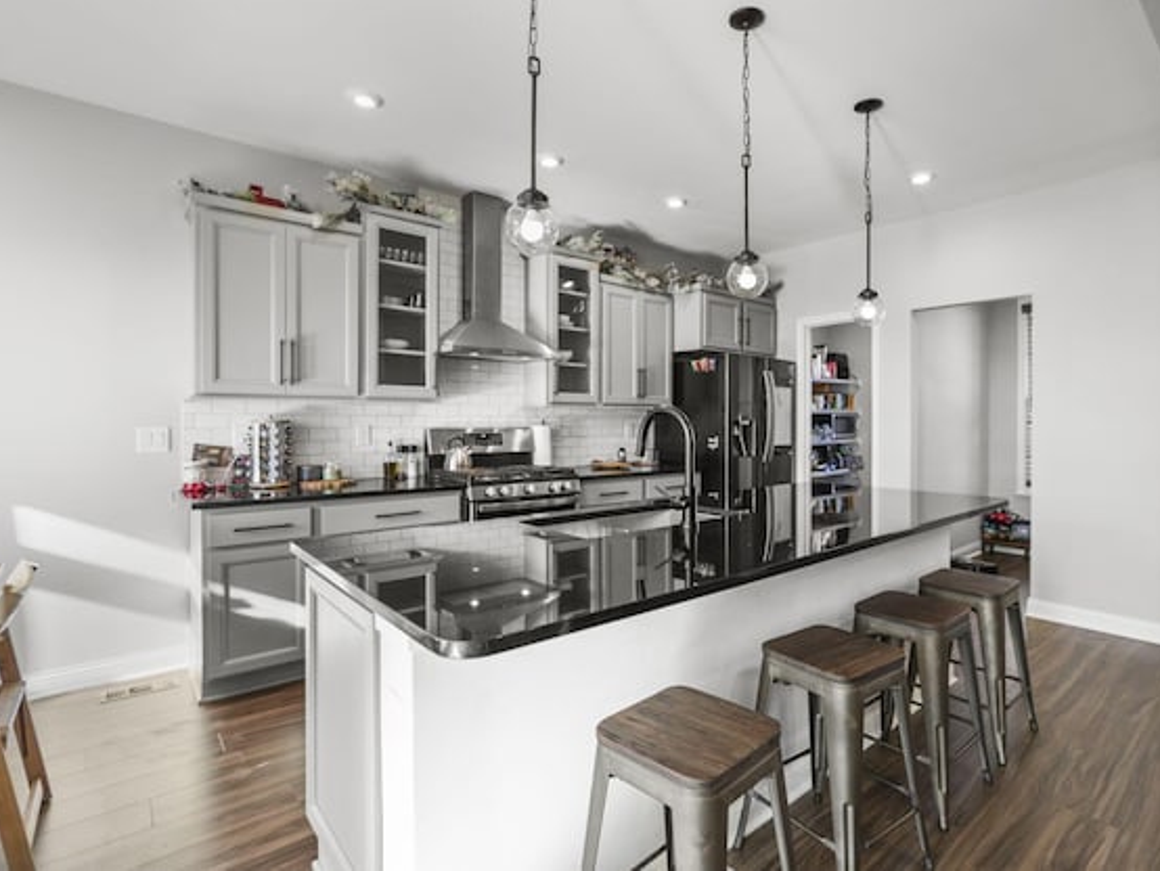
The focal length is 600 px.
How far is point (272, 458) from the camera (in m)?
3.223
